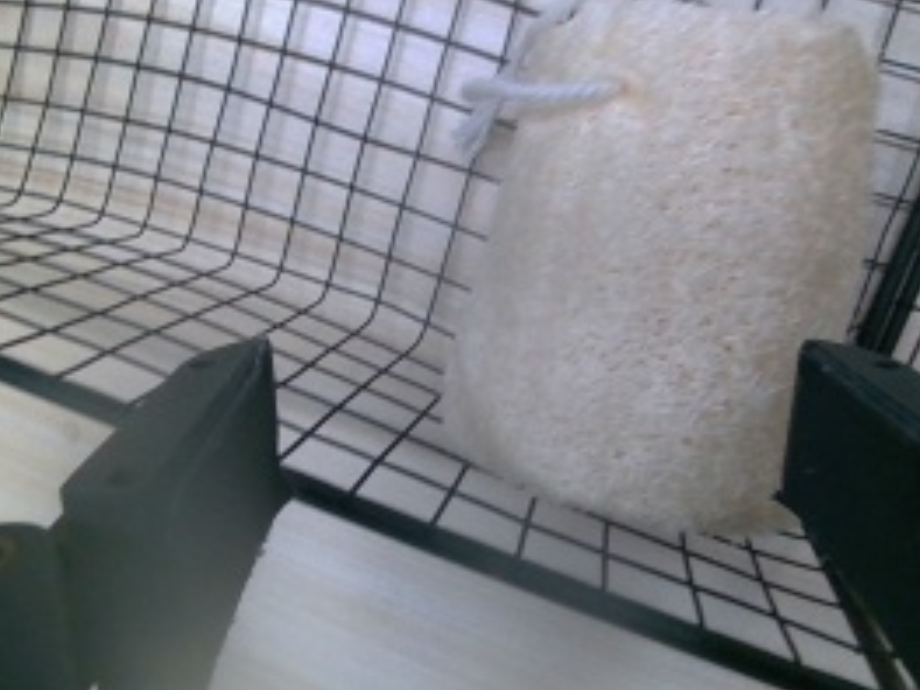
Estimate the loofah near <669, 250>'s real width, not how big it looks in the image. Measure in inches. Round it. ~2 in
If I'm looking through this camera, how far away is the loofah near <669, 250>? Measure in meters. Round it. ~0.11 m
